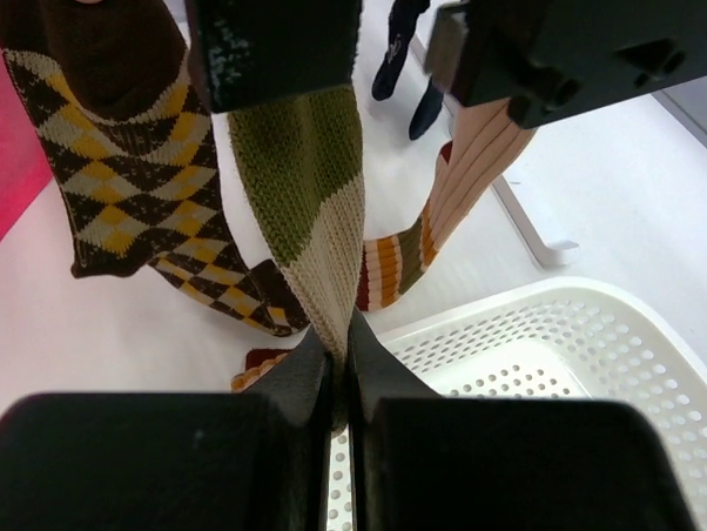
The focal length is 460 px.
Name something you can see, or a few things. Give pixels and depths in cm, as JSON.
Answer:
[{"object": "green-and-cream sock", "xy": [307, 180], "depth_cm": 9.4}, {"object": "bench", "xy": [113, 344], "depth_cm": 35.0}, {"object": "basket", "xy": [559, 333], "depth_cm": 36.8}]

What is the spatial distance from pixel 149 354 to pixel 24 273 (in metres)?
0.13

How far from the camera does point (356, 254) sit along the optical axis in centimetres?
10.9

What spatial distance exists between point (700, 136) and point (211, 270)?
61.7 cm

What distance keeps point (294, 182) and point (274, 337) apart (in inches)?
11.52

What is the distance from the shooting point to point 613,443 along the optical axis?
0.107ft

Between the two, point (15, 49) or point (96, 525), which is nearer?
point (96, 525)

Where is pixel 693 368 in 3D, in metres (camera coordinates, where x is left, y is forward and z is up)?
(-0.225, 0.304, -0.068)

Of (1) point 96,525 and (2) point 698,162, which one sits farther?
(2) point 698,162

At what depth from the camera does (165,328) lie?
361 mm

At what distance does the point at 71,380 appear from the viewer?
33.3 centimetres

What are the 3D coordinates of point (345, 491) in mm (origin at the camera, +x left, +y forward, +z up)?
(1, 60, -30)

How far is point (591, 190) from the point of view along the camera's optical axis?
49.5 centimetres

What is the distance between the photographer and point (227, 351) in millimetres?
358

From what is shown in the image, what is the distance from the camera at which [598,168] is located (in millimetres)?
514

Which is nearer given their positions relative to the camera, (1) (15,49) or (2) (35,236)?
(1) (15,49)

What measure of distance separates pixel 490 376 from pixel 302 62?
0.35 m

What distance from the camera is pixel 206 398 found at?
0.04m
